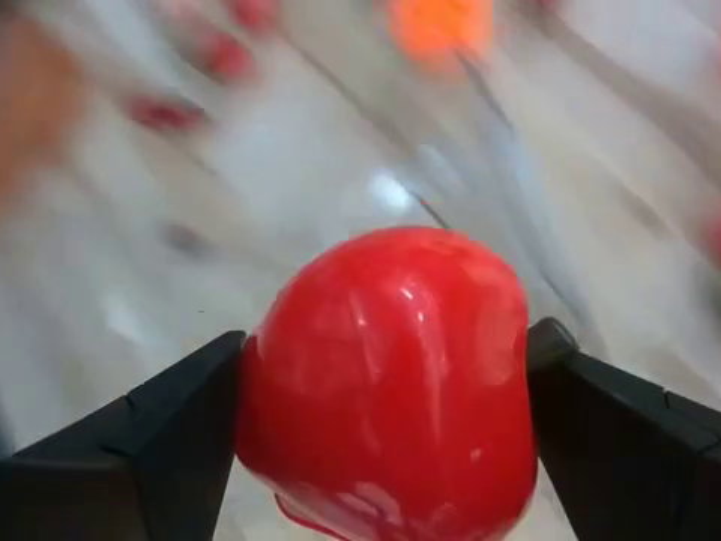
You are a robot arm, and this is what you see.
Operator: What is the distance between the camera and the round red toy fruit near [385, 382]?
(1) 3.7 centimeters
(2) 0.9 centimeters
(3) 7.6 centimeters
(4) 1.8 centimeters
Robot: (3)
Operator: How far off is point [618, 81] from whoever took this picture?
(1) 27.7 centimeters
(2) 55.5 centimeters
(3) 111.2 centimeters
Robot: (1)
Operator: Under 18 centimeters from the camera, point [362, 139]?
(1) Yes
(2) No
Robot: (2)
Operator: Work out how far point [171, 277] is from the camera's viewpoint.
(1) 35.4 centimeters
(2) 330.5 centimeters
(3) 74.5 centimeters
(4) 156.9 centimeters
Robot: (1)
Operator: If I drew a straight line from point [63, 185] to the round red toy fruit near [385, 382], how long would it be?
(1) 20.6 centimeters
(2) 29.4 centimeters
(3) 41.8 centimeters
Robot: (3)
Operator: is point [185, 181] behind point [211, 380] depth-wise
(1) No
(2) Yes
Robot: (2)
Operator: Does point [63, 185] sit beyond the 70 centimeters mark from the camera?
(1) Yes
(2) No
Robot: (2)
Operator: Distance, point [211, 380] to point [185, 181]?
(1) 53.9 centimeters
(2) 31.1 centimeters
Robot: (2)
